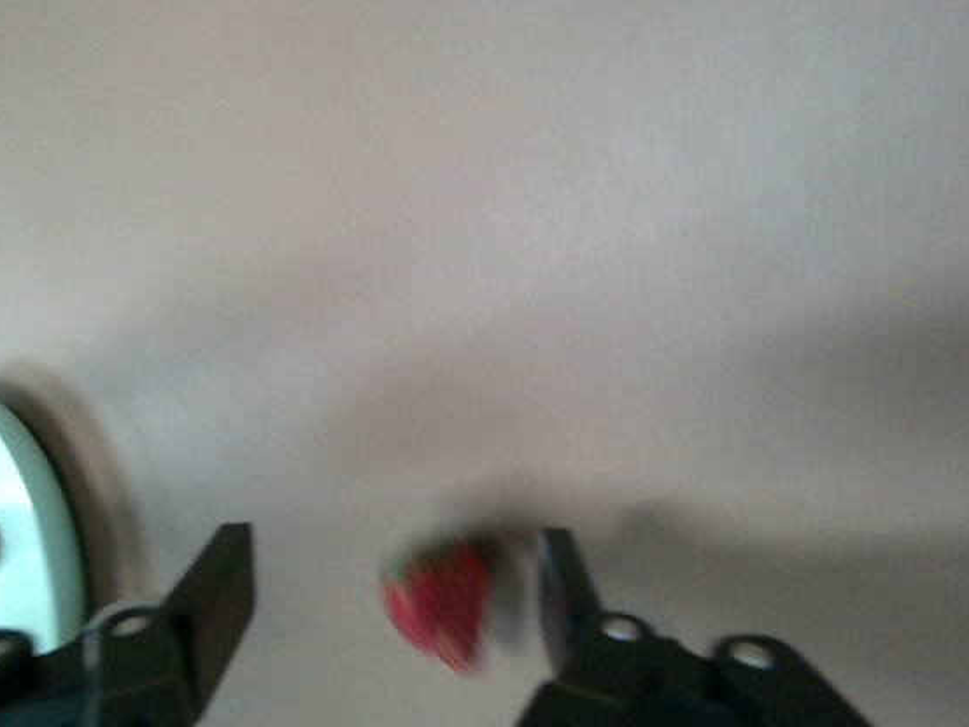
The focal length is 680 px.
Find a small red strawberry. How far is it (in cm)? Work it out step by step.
Pixel: (437, 585)
Edge pixels: (424, 653), (443, 540)
Size in the image = √((443 - 424)² + (653 - 540)²) = 115 px
Physical size ≈ 3.2 cm
Depth = focal length × physical size / size in the image = 680 × 3.2 / 115 = 18.9 cm
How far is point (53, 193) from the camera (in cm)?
32.8
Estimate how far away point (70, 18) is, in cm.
30.6
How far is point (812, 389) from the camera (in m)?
0.153
